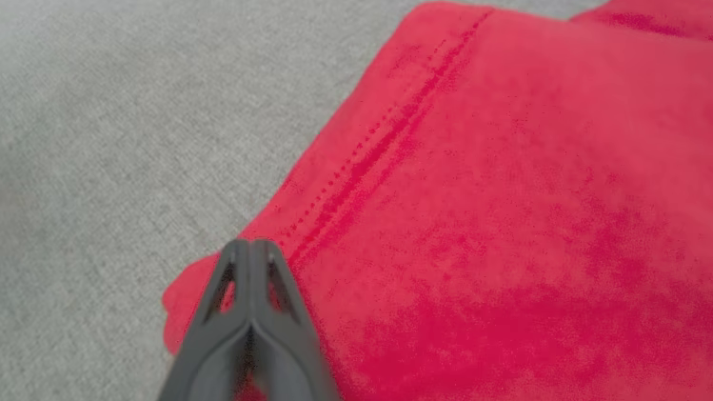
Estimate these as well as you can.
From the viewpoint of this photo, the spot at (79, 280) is 13.8 centimeters away.
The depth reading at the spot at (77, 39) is 23.7 centimeters.
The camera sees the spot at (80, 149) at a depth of 17.8 centimeters.
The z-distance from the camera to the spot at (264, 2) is 24.2 centimeters.
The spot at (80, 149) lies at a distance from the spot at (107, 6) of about 12.9 centimeters.
